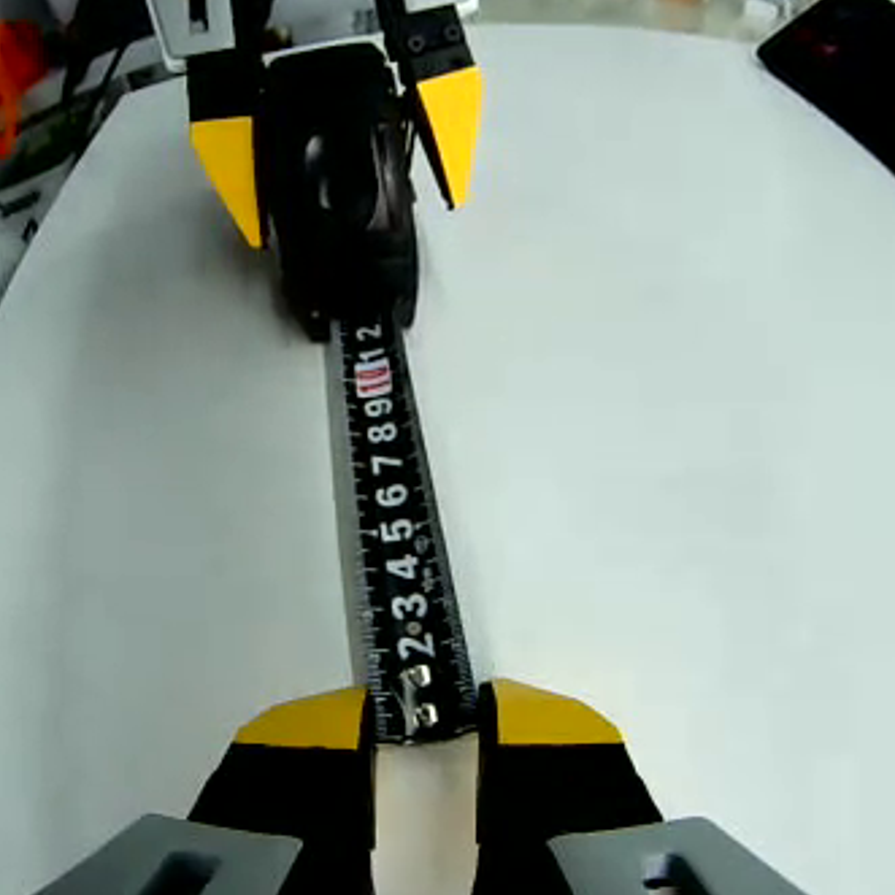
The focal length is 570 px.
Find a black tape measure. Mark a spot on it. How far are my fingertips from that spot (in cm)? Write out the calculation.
Where the fingertips would meet: pixel (444, 664), depth ≈ 12.5 cm
Black tape measure: pixel (412, 628), depth ≈ 12.4 cm
Ahead = object depth − fingertip depth = 12.4 − 12.5 = -0.1 cm
Right of the fingertips ≈ -0.8 cm
Down from the fingertips ≈ -1.0 cm
Distance = √(ahead² + right² + down²) = √((-0.1)² + (-0.8)² + (-1.0)²) = 1.3 cm
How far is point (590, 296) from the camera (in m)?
0.210
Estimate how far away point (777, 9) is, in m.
2.703
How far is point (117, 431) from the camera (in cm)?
18.4
